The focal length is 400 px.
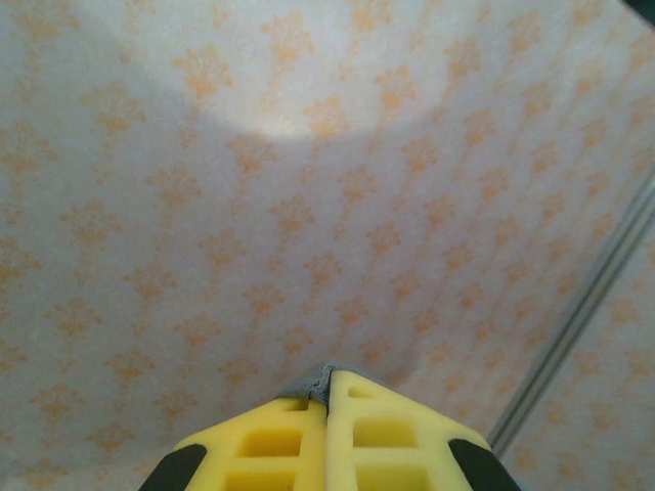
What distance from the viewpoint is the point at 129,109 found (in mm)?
395

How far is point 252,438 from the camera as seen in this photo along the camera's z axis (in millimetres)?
71

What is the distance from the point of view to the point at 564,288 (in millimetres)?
764

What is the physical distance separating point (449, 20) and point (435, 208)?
23.7cm

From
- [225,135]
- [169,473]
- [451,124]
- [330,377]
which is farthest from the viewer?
[451,124]

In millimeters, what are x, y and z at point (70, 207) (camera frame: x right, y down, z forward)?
(-261, -41, 413)

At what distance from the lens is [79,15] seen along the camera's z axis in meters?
0.351

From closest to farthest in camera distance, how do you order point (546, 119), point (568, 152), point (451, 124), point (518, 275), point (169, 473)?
point (169, 473), point (451, 124), point (546, 119), point (568, 152), point (518, 275)

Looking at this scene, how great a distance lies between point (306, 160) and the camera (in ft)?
1.578

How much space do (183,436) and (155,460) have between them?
0.056 metres

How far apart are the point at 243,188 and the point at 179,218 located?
0.079 m

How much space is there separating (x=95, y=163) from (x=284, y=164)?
0.197m

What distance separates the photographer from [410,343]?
682 mm

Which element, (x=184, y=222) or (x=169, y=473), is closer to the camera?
(x=169, y=473)

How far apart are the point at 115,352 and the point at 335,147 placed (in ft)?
1.222

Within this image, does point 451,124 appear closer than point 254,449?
No

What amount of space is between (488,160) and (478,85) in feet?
0.356

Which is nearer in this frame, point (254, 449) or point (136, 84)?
point (254, 449)

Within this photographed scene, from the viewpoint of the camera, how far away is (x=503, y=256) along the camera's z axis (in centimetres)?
67.0

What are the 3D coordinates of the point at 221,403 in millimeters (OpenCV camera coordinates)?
(-149, 232, 592)

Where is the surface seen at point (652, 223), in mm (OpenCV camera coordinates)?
(590, -41, 713)

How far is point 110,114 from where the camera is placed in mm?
391

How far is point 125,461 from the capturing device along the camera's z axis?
574mm
